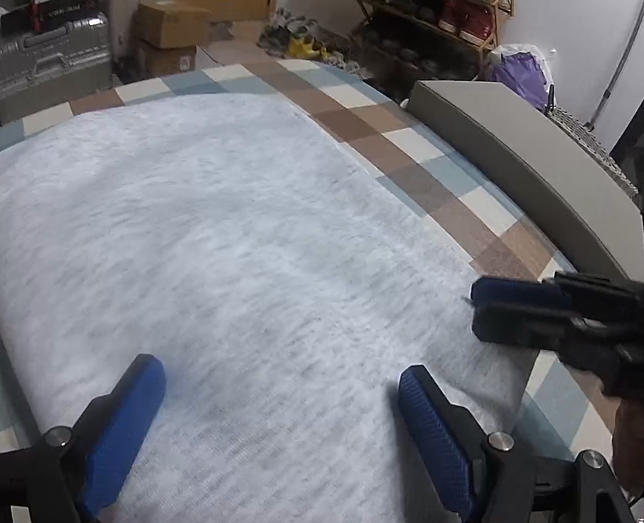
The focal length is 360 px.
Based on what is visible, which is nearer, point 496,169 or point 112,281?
point 112,281

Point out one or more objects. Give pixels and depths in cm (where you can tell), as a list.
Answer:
- light grey garment [223, 285]
- silver suitcase [47, 62]: 78.5 cm
- grey board [527, 167]: 41.7 cm

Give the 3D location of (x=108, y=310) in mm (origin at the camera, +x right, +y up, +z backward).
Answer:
(-81, -18, -120)

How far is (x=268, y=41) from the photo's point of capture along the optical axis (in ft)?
5.115

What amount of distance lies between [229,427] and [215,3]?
2274 mm

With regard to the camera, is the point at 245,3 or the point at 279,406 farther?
the point at 245,3

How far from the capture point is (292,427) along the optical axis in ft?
0.363

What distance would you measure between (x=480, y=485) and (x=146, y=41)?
1.459 m

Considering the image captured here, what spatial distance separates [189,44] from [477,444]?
136.7cm

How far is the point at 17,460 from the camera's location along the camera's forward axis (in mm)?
53

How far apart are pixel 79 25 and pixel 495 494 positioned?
134.4 cm

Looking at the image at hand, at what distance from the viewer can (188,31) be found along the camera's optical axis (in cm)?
102.3

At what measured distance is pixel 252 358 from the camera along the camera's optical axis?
0.122m

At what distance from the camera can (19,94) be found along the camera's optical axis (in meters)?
0.778

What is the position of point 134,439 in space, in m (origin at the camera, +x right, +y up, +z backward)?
(-0.052, -0.050, -0.084)

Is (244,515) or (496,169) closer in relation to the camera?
(244,515)

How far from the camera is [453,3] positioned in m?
1.083

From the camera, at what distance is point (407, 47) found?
4.457 feet
